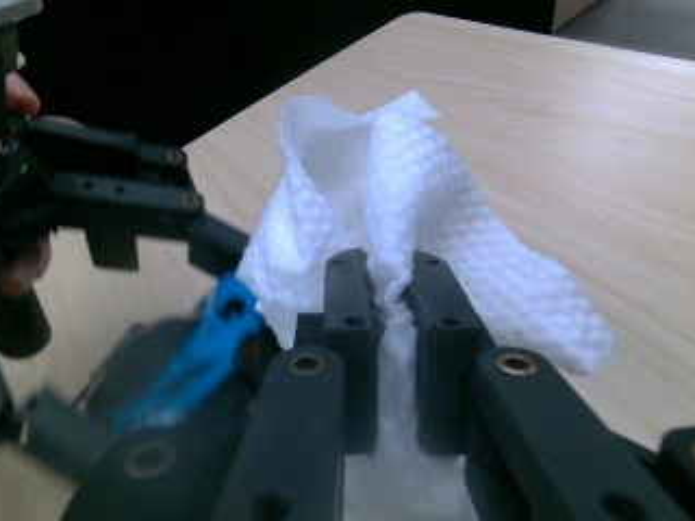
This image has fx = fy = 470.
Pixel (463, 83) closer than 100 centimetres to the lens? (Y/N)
Y.
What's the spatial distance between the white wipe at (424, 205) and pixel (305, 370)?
48 millimetres.
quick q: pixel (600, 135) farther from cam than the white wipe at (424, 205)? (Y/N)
Y.
